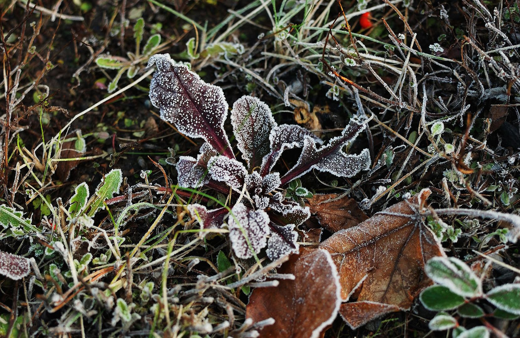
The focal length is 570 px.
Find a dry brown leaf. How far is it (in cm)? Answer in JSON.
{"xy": [384, 258], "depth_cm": 28.2}
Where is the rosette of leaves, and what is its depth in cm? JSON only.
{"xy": [259, 158], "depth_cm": 32.3}
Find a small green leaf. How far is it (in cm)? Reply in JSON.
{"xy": [454, 275], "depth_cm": 25.1}
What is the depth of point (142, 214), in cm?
31.3
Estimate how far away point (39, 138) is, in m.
0.34
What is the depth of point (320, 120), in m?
0.35
